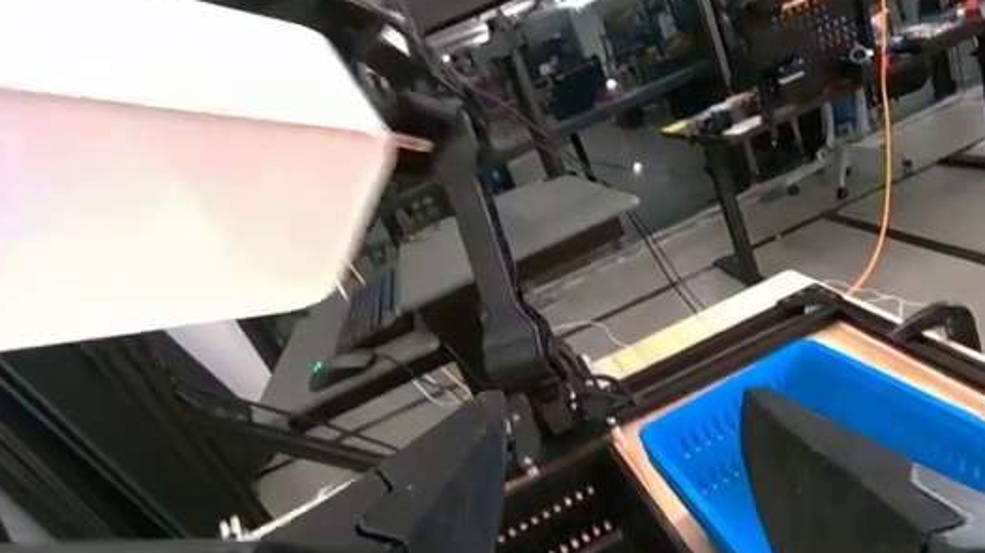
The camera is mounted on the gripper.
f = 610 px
### What's the z-distance of the blue basket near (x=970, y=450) from the camera?
Around 25.4 cm

### how far left right up down to get on the blue basket
Right by 15.7 cm and down by 8.9 cm

